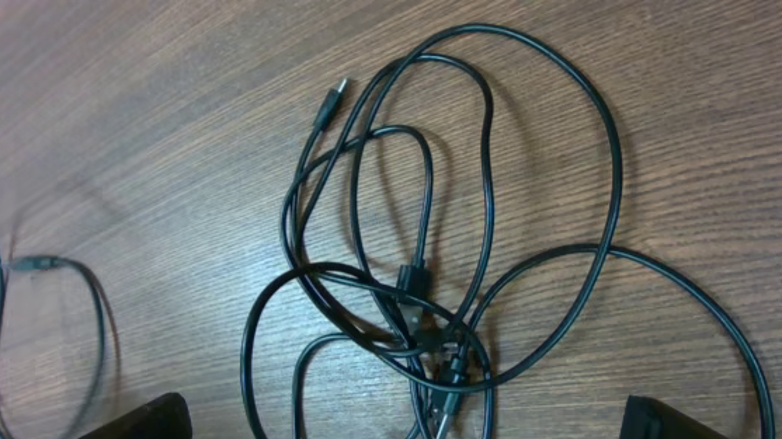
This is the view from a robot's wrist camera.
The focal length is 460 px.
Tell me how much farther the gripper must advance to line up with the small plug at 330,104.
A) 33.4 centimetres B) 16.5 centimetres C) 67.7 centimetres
B) 16.5 centimetres
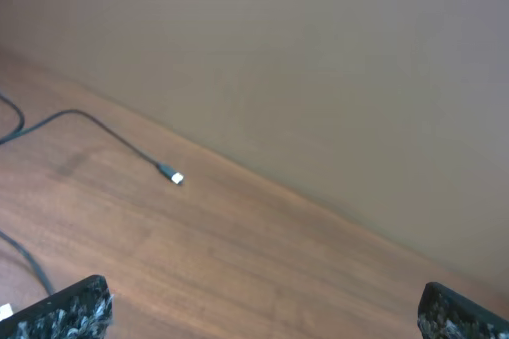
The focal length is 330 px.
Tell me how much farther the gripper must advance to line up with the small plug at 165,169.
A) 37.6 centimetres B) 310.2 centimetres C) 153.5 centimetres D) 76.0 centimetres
A) 37.6 centimetres
